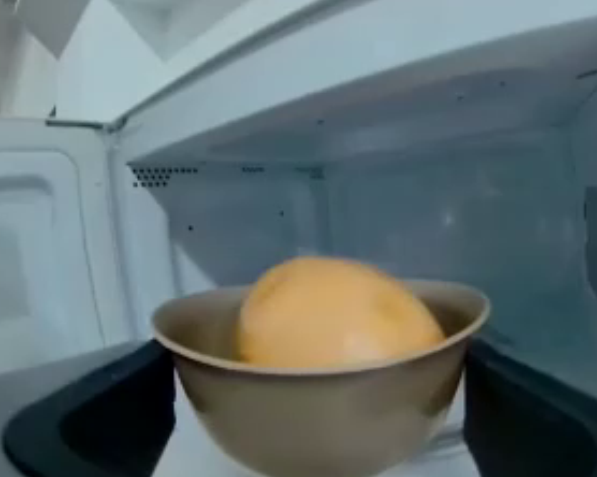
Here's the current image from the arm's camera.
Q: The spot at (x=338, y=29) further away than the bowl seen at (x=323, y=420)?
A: yes
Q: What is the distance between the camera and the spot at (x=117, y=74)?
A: 64.2 cm or so.
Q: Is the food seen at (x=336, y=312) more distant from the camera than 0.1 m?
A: no
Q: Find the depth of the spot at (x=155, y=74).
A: About 71.2 cm.
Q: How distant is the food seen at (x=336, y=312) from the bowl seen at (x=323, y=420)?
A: Best guess: 2.5 cm.
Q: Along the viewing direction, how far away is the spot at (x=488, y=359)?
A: Around 6.8 cm.
